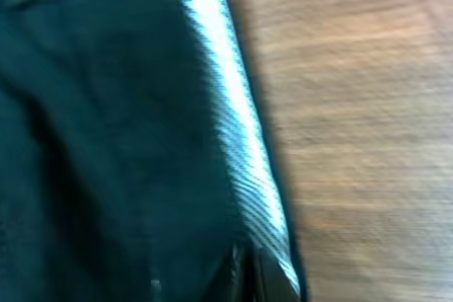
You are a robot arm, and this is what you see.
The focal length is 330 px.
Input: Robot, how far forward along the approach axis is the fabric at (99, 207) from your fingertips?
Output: 3.0 centimetres
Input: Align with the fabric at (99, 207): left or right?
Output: left
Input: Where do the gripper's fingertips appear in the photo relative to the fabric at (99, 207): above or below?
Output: below
